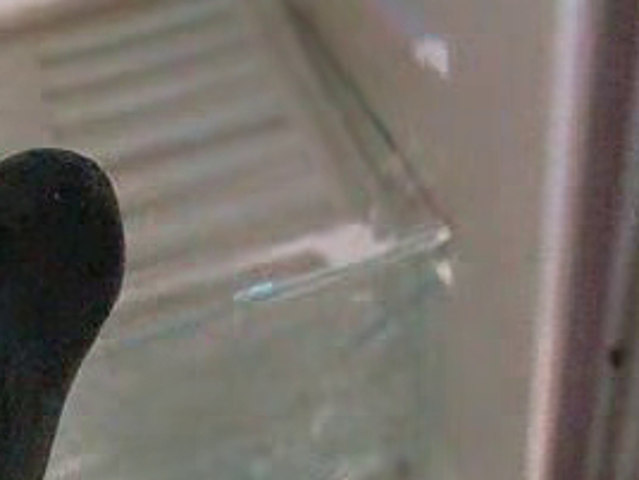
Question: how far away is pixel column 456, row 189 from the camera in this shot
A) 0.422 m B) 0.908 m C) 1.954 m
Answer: A

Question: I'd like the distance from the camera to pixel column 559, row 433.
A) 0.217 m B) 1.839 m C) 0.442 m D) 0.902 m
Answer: C

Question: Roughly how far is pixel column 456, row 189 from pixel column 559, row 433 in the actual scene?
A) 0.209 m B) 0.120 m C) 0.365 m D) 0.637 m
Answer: B

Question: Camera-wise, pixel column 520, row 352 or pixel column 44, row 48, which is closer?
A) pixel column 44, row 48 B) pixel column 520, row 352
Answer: B

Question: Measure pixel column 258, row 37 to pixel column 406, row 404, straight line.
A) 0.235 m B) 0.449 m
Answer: A

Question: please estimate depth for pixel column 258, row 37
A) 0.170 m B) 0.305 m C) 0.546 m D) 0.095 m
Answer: C

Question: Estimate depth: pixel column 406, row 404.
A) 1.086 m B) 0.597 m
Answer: B

